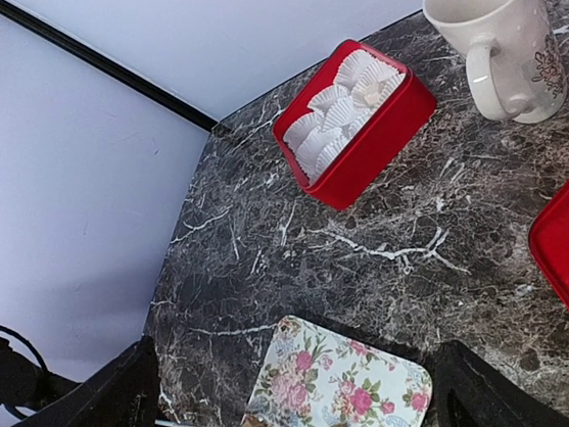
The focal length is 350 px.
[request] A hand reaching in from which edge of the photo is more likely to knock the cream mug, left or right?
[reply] right
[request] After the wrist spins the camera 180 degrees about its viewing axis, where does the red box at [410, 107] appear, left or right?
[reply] left
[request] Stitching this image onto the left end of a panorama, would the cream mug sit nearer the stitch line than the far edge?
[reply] yes
